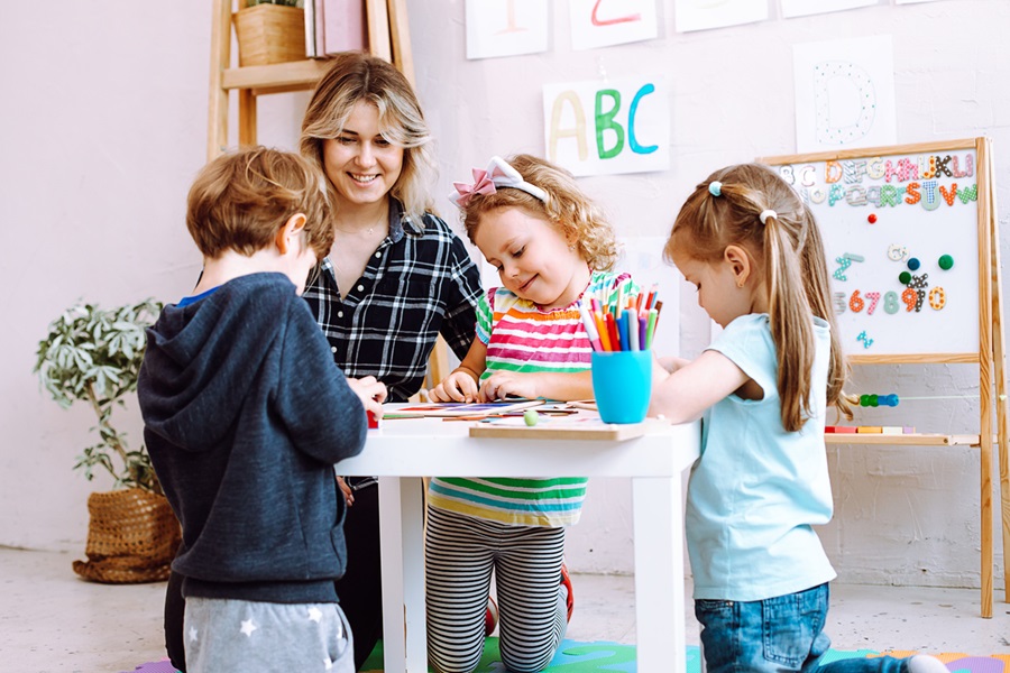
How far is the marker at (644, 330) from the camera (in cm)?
114.6
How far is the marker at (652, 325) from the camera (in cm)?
116.4
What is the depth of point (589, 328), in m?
1.16
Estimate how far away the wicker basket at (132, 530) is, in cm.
271.7
